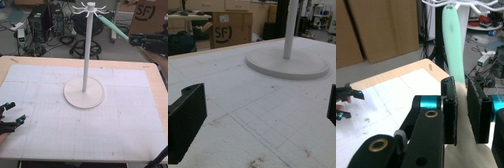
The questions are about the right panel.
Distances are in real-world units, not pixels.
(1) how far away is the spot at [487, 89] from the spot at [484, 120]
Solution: 174.1 cm
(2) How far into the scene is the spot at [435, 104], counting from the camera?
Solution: 8.0 cm
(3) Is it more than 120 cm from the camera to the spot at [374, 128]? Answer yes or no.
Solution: No
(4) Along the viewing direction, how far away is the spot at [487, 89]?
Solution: 164.8 cm
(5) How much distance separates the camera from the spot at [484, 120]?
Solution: 7.3 cm
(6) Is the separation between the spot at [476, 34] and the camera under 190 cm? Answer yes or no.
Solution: No
